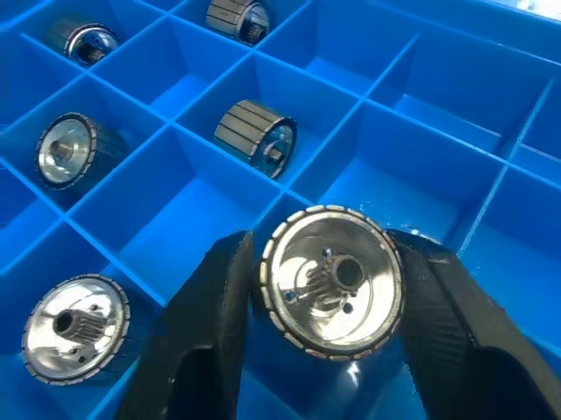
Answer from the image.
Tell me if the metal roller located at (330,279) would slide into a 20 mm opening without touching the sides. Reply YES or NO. NO
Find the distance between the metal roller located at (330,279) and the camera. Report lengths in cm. About 8.8 cm
